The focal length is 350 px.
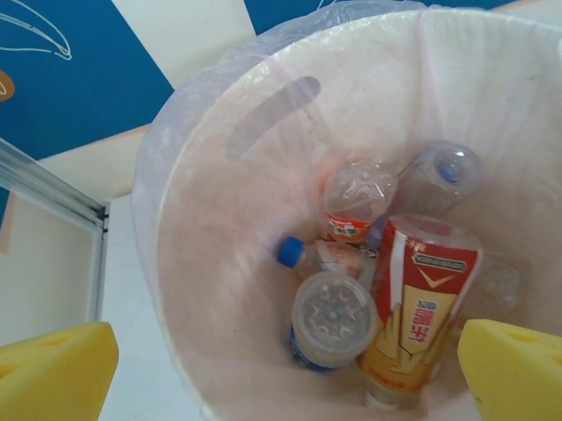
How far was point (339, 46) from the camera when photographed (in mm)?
233

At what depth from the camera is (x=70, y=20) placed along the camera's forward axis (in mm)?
349

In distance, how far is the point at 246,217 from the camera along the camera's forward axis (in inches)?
11.45

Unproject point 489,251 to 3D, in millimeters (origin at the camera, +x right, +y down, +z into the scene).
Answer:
(188, 37, 310)

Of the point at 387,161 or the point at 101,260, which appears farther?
the point at 101,260

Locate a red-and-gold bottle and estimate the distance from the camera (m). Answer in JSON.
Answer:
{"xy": [421, 308], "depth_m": 0.258}

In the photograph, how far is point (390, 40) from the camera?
0.23m

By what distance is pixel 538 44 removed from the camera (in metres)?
0.19

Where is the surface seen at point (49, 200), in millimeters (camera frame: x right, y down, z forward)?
(-373, -16, 550)

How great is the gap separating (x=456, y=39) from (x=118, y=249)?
54.4cm

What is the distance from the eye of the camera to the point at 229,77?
22.3 centimetres

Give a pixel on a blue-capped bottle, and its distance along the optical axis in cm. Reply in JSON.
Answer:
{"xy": [304, 254], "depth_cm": 35.2}

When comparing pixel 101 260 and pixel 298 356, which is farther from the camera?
pixel 101 260

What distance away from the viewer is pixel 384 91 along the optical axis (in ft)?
0.87

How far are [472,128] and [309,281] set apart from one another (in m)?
0.17

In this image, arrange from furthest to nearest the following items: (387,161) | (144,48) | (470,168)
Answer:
(144,48)
(387,161)
(470,168)

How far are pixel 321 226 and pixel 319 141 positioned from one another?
4.39 inches

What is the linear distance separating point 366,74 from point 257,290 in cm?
19.8

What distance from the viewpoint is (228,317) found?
0.750ft
